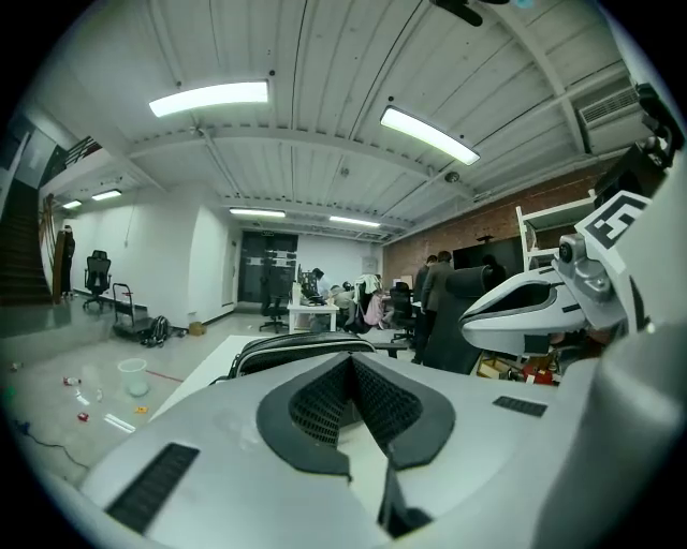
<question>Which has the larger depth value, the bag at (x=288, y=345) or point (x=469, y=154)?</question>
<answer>My answer is point (x=469, y=154).</answer>
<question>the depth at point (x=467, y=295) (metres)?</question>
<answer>Depth: 0.728m.</answer>
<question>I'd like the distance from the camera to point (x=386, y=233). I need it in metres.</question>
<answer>Depth: 4.829m.</answer>
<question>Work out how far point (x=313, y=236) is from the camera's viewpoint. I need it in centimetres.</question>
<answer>Somewhere near 490.7cm.</answer>
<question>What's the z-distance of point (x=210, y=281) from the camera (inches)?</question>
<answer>It's roughly 116.2in from the lens.</answer>
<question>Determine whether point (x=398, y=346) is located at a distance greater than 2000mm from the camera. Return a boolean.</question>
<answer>false</answer>
